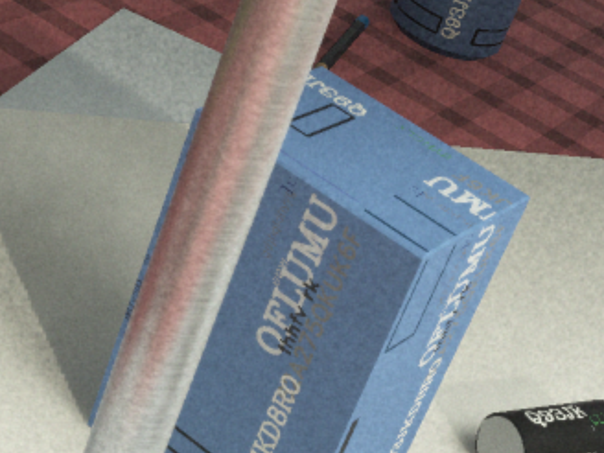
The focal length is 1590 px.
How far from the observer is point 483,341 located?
631 mm

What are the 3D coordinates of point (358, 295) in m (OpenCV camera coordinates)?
(0.015, 0.019, 0.435)

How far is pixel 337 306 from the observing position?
43.9 centimetres

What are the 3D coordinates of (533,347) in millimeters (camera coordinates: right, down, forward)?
(93, 48, 640)

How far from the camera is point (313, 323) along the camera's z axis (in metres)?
0.445

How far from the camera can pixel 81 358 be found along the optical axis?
0.536 metres

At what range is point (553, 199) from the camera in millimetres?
759

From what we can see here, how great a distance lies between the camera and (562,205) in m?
0.757

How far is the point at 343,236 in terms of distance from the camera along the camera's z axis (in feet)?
1.417

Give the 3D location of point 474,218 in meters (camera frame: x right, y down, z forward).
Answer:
(0.048, -0.002, 0.448)

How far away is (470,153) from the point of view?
771 millimetres

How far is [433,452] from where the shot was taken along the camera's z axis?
55.8cm
